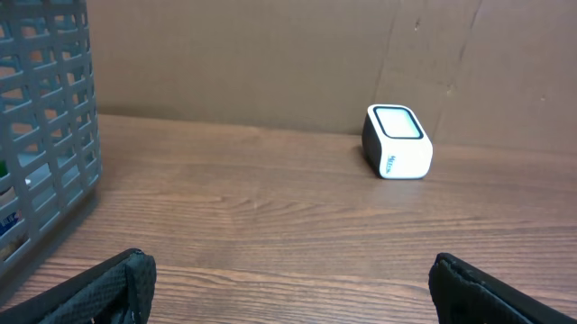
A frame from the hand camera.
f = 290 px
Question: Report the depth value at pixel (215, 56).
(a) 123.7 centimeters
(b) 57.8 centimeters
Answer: b

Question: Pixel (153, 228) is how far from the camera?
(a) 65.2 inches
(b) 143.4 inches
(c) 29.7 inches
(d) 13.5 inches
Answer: d

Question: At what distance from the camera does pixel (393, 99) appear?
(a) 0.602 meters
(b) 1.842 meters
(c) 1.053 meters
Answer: a

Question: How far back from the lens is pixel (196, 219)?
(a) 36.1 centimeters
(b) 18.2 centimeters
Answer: a

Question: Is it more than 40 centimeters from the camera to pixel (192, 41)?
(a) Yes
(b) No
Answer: a

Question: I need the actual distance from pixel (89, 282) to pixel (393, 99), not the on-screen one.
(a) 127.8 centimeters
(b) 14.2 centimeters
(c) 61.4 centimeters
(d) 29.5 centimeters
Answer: c

